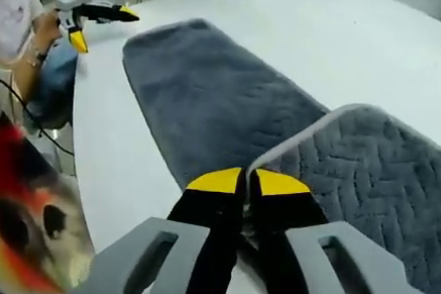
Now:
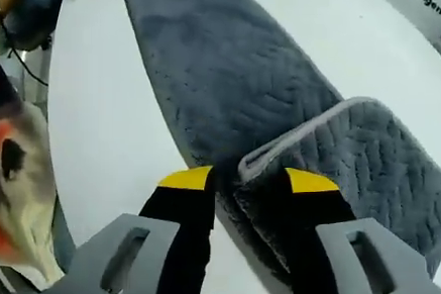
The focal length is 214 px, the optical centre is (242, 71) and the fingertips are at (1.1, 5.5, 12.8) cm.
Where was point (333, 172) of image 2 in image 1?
[319, 185]
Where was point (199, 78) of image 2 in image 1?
[192, 129]
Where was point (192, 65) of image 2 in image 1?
[185, 119]
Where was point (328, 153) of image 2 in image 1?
[311, 169]
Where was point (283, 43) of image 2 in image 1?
[269, 79]
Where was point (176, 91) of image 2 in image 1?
[174, 145]
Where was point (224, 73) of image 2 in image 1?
[215, 120]
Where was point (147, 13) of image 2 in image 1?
[144, 83]
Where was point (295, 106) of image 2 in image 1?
[283, 136]
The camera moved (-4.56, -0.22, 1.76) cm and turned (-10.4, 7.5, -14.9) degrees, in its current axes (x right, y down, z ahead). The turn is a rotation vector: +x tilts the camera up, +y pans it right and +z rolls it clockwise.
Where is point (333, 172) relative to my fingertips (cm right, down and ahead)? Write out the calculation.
Match in image 1: (319, 185)
Lens distortion: too large to triangulate
Depth ≈ 13.9 cm
Right of the camera ≈ 6.9 cm
Down from the camera ≈ 7.6 cm
From the fingertips = (right, down, depth) - fingertips = (6.9, 7.6, 13.9) - (1.1, 5.5, 12.8) = (5.8, 2.1, 1.1) cm
Between the fingers? no
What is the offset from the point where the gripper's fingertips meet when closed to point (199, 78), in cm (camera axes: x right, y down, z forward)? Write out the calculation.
Match in image 1: (192, 129)
Lens distortion: small
With the camera's turn undone = (192, 129) rotated by (10.4, -7.5, 14.9) degrees = (155, 72)
Disparity in x = 155 - 199 = -44 px
Pixels from centre = 155 - 242 = -87 px
Depth = (focal length × move right - pixels from centre × move ahead) / disparity = (214 × (-4.56) - (-87) × 1.76) / (-44) = (-975.84 - (-153.12)) / (-44) = -822.72 / (-44) = 18.7 cm
Right of the camera = (x - centre x) × depth / focal length = (199 - 242) × 18.7 / 214 = -3.8 cm
Down from the camera = (y - centre y) × depth / focal length = (78 - 71) × 18.7 / 214 = 0.6 cm
From the fingertips = (right, down, depth) - fingertips = (-3.8, 0.6, 18.7) - (1.1, 5.5, 12.8) = (-4.9, -4.9, 5.9) cm
Between the fingers? no
